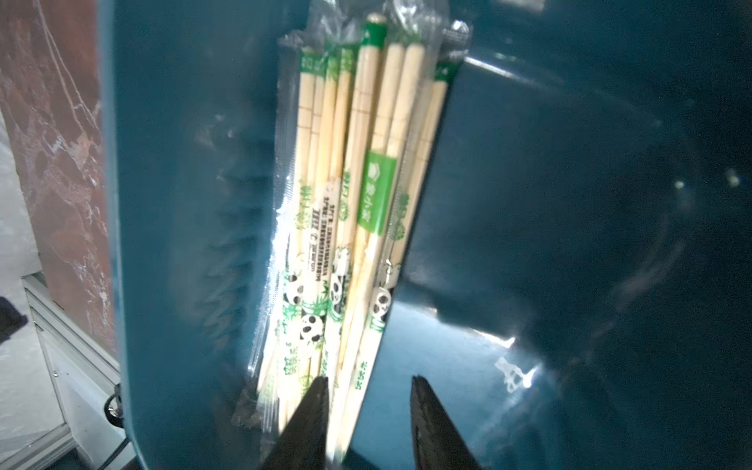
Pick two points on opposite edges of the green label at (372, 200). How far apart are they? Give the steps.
Real span: about 2.7 cm
Edge pixels: (367, 229), (382, 155)
Apparent span = sqrt((382 - 367)^2 + (229 - 155)^2) = 76 px
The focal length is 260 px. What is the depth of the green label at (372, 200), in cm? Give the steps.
Depth = focal length * real span / apparent span = 260 * 2.7 / 76 = 9.2 cm
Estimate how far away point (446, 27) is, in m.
0.08
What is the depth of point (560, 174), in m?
0.08
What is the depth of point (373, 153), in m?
0.09
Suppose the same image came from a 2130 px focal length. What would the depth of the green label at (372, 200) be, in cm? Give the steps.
Depth = focal length * real span / apparent span = 2130 * 2.7 / 76 = 75.7 cm
